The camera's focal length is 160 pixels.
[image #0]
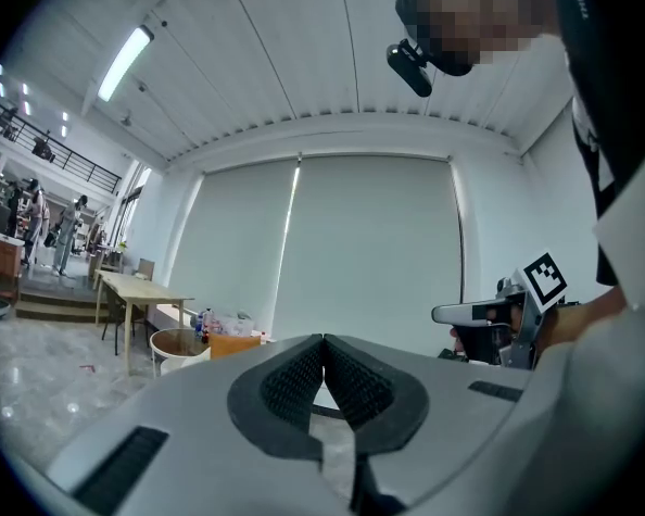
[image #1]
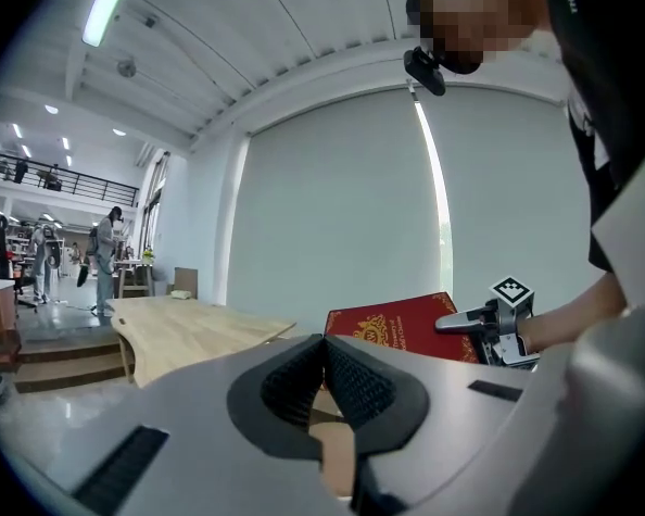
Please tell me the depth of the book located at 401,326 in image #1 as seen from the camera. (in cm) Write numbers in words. twenty-three centimetres
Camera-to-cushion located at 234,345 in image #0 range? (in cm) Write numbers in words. ninety-seven centimetres
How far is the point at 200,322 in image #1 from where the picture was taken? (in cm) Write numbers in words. seventy-six centimetres
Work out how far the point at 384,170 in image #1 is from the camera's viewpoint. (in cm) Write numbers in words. ninety-nine centimetres
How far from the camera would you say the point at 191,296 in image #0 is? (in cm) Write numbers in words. one hundred seventy-eight centimetres
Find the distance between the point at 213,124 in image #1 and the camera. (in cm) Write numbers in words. one hundred forty-eight centimetres
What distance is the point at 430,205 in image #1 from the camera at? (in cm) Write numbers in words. eighty-eight centimetres
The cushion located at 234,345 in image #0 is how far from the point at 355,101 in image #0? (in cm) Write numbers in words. two hundred forty centimetres
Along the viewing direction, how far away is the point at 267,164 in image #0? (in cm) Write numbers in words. one hundred eighty-six centimetres
